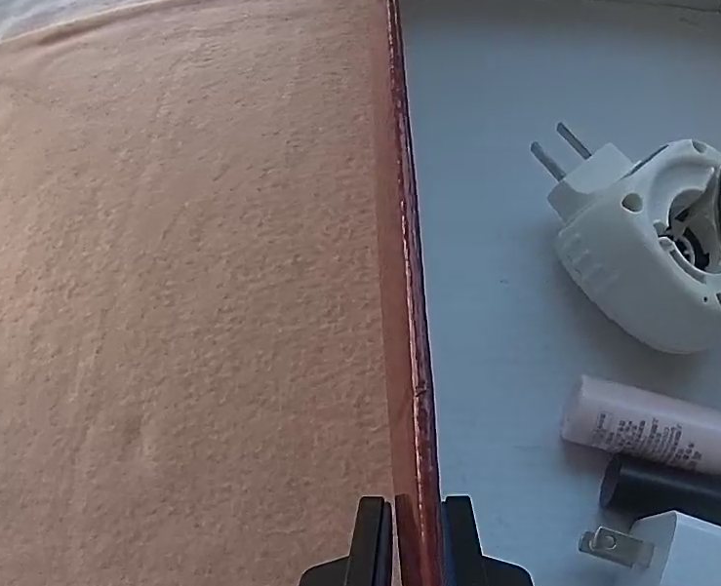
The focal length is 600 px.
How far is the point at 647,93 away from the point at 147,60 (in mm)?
234

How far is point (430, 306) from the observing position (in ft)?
0.645

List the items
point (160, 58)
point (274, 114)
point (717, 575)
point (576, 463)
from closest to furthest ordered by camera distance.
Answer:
1. point (717, 575)
2. point (576, 463)
3. point (274, 114)
4. point (160, 58)

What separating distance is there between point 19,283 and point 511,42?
23.5 cm

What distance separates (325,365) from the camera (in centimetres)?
19.0

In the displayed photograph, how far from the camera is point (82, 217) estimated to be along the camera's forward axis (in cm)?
22.8

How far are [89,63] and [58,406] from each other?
0.603 ft

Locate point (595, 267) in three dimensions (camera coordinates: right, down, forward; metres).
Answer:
(0.067, -0.008, 0.163)

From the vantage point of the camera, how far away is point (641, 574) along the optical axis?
12.9 centimetres

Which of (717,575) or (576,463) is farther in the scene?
(576,463)

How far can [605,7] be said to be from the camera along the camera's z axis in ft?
0.868

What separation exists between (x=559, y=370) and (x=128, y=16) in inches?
11.31

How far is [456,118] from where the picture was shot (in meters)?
0.231

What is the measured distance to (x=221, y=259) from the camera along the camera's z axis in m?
0.211

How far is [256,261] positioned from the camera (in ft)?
0.687

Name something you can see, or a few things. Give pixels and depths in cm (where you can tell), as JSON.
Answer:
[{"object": "white charger", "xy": [712, 568], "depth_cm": 11.8}, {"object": "peach cloth", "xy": [85, 295], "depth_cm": 21.1}, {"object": "pink bottle", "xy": [660, 436], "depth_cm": 15.0}, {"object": "black tube", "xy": [685, 499]}]

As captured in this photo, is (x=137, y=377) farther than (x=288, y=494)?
Yes

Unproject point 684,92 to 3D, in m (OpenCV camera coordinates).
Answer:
(0.144, -0.096, 0.235)
